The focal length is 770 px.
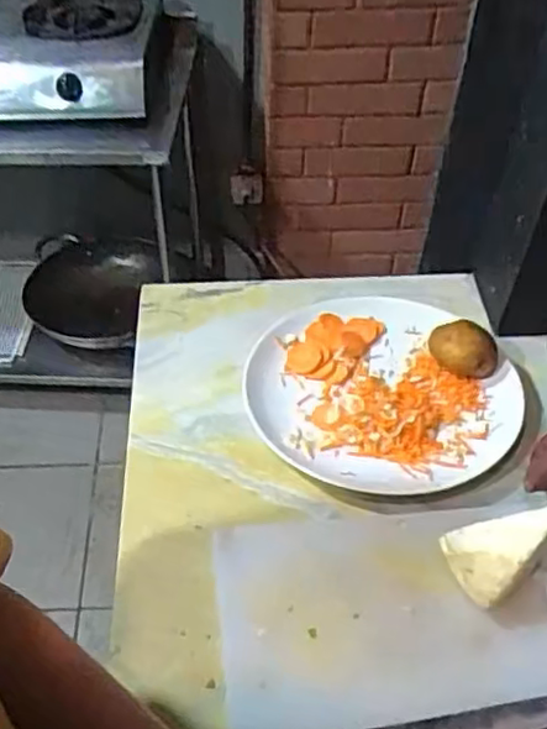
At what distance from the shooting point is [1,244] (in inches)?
84.55

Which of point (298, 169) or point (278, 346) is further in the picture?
point (298, 169)

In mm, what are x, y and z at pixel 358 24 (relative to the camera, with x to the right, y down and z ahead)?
(164, -674, 1663)

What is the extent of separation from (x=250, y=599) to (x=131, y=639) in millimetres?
105

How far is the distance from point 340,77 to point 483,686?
142.6 centimetres

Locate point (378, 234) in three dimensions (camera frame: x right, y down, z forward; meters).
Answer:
(0.253, -0.313, 1.979)

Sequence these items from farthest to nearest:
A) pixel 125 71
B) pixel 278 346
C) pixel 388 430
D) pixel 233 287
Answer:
1. pixel 125 71
2. pixel 233 287
3. pixel 278 346
4. pixel 388 430

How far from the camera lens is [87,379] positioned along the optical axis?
6.310 ft

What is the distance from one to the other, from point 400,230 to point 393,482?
52.74 inches

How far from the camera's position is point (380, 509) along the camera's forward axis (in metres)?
0.709

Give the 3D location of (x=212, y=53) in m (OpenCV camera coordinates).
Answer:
(-0.146, -0.707, 1.868)

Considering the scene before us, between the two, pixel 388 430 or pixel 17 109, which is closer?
pixel 388 430

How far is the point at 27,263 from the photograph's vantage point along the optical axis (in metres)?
2.107

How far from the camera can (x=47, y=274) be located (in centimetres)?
210.8

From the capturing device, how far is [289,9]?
1.650 meters

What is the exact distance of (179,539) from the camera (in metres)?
0.679

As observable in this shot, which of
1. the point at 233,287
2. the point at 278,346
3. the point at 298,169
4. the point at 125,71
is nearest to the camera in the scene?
the point at 278,346

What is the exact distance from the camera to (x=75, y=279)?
2091mm

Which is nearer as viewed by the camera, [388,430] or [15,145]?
[388,430]

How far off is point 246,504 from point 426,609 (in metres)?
0.190

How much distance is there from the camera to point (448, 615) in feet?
2.016

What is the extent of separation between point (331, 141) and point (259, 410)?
1183 millimetres

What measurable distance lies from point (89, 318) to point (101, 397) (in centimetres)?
20.6
